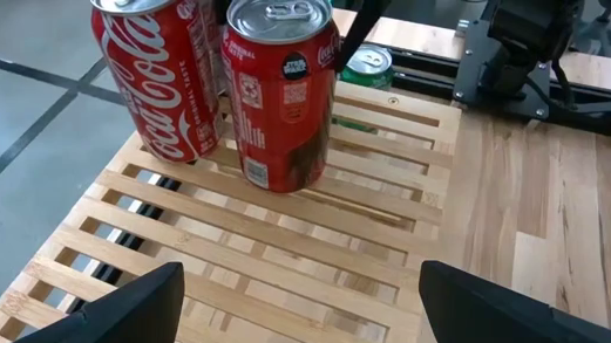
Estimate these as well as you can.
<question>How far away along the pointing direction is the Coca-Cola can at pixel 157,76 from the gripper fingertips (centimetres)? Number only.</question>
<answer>15.7</answer>
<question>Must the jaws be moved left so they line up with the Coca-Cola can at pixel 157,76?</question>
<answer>Yes.</answer>
